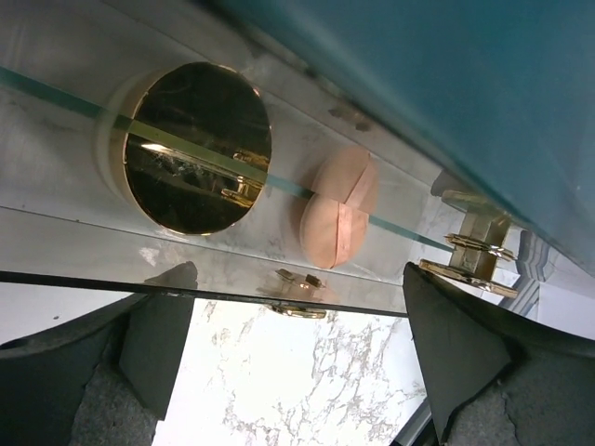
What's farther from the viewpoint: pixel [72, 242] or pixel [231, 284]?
pixel [231, 284]
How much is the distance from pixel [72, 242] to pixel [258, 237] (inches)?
3.8 inches
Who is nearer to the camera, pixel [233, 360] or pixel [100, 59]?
pixel [100, 59]
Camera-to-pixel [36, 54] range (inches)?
5.3 inches
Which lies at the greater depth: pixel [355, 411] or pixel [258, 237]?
pixel [355, 411]
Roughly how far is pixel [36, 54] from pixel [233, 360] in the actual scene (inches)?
7.4 inches
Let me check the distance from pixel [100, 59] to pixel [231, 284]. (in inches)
5.1 inches
